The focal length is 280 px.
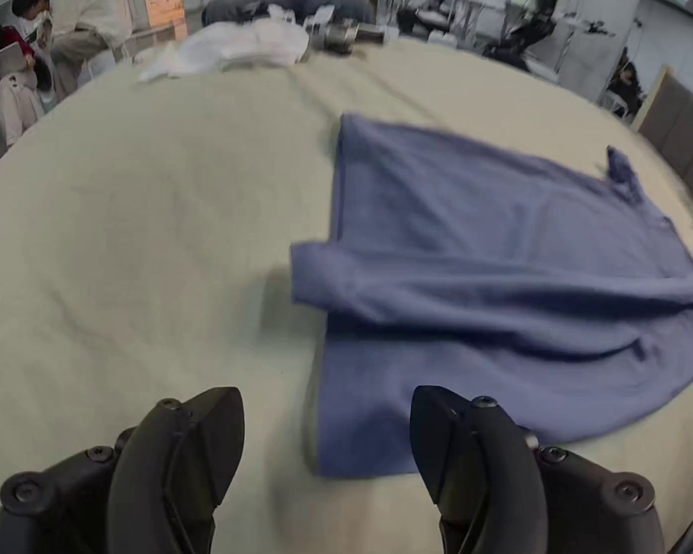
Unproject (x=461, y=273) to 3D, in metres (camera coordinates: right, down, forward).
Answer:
(0.073, -0.002, 0.171)

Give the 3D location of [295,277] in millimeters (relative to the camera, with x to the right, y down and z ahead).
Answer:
(-27, 0, 148)

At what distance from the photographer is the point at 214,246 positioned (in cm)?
17.9

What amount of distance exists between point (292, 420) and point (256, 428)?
0.75 inches

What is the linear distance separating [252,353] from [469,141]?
0.963 feet

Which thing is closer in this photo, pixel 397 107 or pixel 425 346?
pixel 425 346

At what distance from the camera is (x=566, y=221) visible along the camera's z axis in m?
0.24

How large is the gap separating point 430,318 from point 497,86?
1.969 feet

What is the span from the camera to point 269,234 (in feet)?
0.62

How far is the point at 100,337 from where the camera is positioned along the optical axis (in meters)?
0.13

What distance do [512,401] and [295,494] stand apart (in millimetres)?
134

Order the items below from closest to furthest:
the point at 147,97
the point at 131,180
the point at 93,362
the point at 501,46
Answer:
the point at 93,362
the point at 131,180
the point at 147,97
the point at 501,46

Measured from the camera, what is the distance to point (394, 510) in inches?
4.29

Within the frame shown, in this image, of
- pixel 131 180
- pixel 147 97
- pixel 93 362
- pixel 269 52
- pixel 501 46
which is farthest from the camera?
pixel 501 46

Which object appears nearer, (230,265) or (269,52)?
(230,265)

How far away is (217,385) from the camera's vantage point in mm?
133

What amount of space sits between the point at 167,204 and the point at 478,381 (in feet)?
0.85

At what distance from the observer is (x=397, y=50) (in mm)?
516

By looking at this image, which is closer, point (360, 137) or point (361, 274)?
point (361, 274)

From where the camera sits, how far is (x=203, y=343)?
144mm

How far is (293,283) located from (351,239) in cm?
6.0

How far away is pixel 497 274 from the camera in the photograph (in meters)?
0.17

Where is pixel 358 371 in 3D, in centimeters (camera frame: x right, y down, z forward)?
(0.7, 5.0, 14.5)
